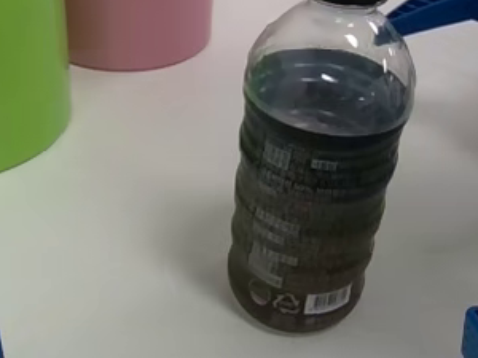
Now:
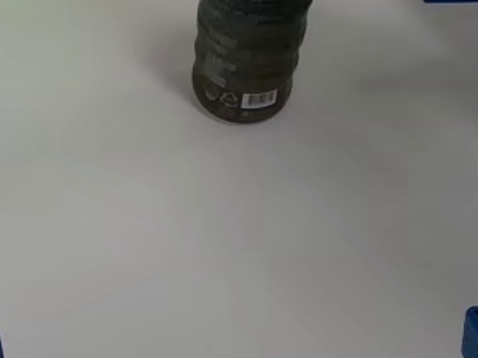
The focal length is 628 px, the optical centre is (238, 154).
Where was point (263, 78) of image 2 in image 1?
[335, 273]
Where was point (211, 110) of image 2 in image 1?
[259, 318]
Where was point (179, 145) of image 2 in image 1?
out of view
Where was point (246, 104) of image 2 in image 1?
[310, 308]
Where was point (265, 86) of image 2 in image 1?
[336, 282]
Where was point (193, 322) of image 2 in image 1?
out of view
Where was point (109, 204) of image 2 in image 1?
out of view
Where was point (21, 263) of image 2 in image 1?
out of view
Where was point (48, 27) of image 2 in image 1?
[32, 216]
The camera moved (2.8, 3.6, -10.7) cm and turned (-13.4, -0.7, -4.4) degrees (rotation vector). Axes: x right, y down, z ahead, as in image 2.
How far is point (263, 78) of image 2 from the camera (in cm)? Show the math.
Match in image 1: (335, 273)
Lens distortion: small
Without the rotation = (335, 273) rotated by (13.4, 0.7, 4.4) degrees = (337, 132)
Parallax in x = 337 - 263 = 74 px
Pixels from centre = 337 - 238 = 99 px
Depth = (focal length × move right - pixels from centre × move ahead) / parallax = (628 × 2.8 - 99 × (-10.7)) / 74 = (1758.4 - (-1059.3)) / 74 = 2817.7 / 74 = 38.1 cm
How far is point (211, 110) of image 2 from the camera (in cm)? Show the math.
Match in image 1: (259, 318)
Lens distortion: small
Without the rotation = (259, 318) rotated by (13.4, 0.7, 4.4) degrees = (259, 169)
Parallax in y = 169 - 110 = 59 px
Pixels from centre = 169 - 154 = 15 px
Depth = (focal length × move down - pixels from centre × move ahead) / parallax = (628 × 3.6 - 15 × (-10.7)) / 59 = (2260.8 - (-160.5)) / 59 = 2421.3 / 59 = 41.0 cm
